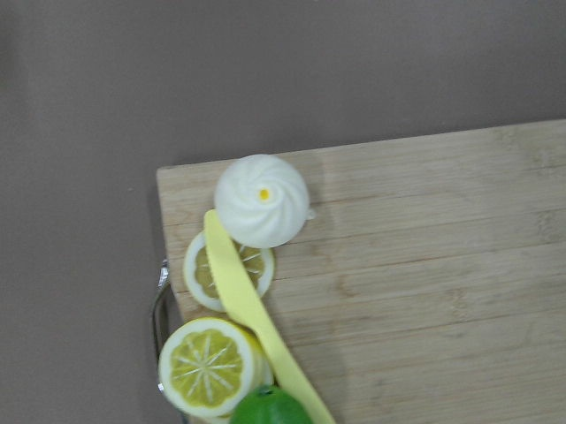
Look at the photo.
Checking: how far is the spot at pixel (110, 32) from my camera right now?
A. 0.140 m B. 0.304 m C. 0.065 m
B

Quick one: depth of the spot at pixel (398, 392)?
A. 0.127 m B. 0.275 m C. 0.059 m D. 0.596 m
B

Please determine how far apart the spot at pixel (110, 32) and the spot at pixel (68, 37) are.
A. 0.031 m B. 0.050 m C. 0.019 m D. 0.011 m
A

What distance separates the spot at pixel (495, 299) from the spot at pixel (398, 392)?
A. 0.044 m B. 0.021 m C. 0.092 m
C

